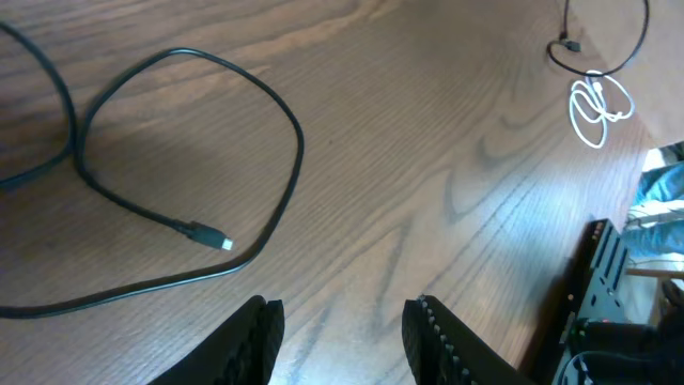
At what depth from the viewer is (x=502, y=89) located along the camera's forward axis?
463 mm

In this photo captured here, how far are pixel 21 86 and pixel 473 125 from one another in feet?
1.319

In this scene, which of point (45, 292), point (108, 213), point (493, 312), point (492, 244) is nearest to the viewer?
point (45, 292)

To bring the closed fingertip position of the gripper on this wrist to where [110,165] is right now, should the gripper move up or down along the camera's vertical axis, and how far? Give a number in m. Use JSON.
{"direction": "up", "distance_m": 0.051}

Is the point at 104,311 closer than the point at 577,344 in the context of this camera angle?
Yes

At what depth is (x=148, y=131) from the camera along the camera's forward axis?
233 millimetres

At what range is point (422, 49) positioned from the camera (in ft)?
1.312

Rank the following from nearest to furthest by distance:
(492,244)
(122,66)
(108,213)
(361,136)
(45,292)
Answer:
(45,292)
(108,213)
(122,66)
(361,136)
(492,244)

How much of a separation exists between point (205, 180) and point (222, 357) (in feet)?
0.651

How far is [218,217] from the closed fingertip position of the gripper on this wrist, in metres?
0.171

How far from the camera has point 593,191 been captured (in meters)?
0.513

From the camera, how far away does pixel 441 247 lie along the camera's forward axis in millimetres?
336

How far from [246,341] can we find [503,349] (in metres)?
0.345

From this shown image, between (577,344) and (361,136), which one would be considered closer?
(361,136)

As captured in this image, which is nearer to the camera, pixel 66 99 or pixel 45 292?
pixel 45 292

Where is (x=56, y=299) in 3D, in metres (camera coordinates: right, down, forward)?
(-0.158, 0.058, 0.188)

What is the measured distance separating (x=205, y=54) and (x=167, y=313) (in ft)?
0.618

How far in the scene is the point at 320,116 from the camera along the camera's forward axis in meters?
0.305

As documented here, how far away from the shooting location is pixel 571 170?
0.498m

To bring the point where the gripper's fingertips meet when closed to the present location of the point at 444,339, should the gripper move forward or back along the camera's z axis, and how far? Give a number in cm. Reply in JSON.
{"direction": "back", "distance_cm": 2.2}

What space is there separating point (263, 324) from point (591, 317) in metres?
0.423

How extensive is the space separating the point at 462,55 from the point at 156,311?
42.5 centimetres

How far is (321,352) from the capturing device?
0.252 metres

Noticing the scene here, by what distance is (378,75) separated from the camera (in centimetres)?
35.4

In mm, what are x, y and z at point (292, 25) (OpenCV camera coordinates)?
(-48, -153, 316)

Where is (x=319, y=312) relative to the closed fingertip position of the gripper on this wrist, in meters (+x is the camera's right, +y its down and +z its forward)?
(-0.018, 0.056, 0.164)

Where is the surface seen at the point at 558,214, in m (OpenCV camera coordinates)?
(0.280, 0.028, 0.451)
